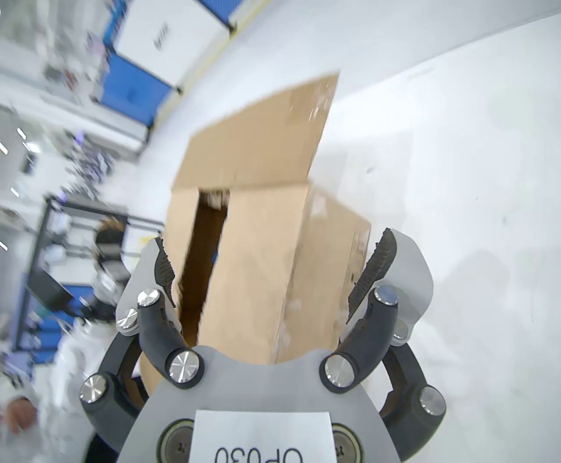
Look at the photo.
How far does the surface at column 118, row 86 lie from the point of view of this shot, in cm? Seen from the camera, the surface at column 118, row 86 lies at a depth of 319.6 centimeters.
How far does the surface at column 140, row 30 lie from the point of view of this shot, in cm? Seen from the camera, the surface at column 140, row 30 lies at a depth of 236.1 centimeters.
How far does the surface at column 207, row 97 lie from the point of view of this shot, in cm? Seen from the camera, the surface at column 207, row 97 lies at a depth of 244.3 centimeters.
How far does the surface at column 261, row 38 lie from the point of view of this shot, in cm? Seen from the camera, the surface at column 261, row 38 lies at a depth of 184.7 centimeters.
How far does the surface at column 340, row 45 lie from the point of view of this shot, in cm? Seen from the camera, the surface at column 340, row 45 lies at a depth of 117.7 centimeters.
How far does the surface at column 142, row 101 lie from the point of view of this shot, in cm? Seen from the camera, the surface at column 142, row 101 lies at a depth of 349.3 centimeters.
